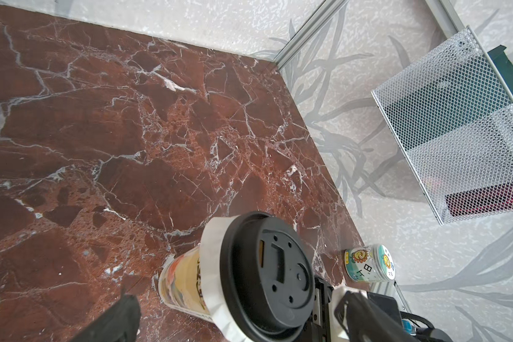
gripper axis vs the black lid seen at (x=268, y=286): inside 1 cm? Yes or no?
no

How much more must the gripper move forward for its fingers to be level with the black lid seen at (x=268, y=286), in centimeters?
2.4 cm

